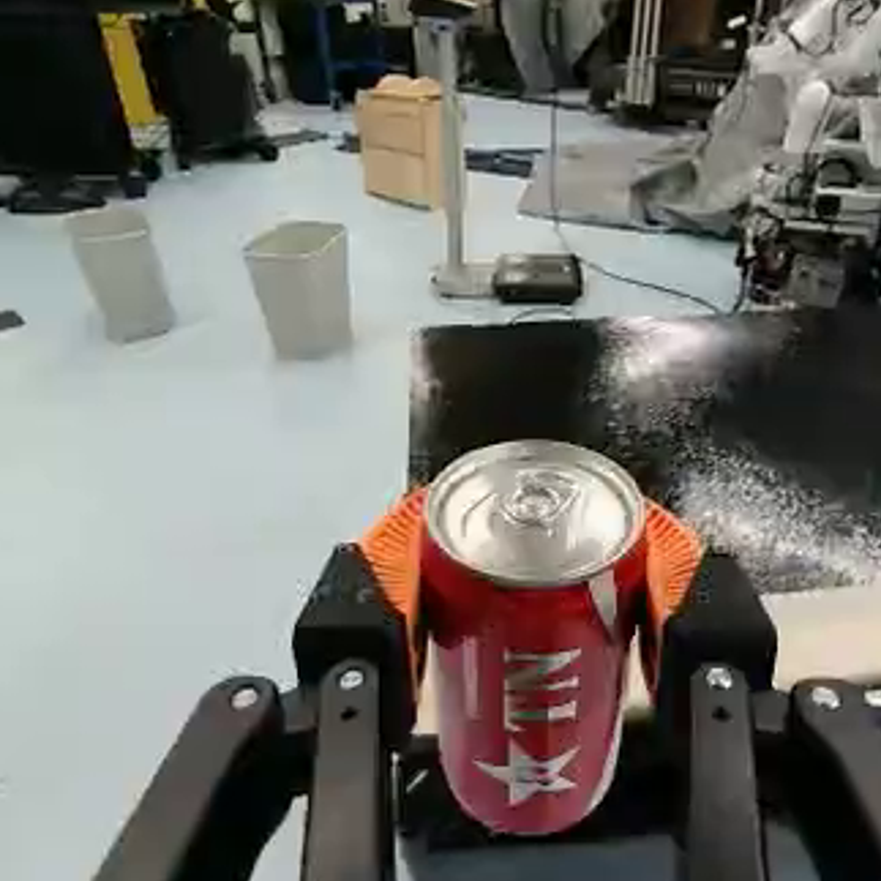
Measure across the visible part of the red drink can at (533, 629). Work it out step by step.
True size ~ 11.8 cm
Opposite edges: (533, 443), (533, 833)
Apparent size = 833 - 443 = 390 px
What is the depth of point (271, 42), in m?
6.512
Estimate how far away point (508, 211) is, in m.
3.640
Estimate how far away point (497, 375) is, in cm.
53.2
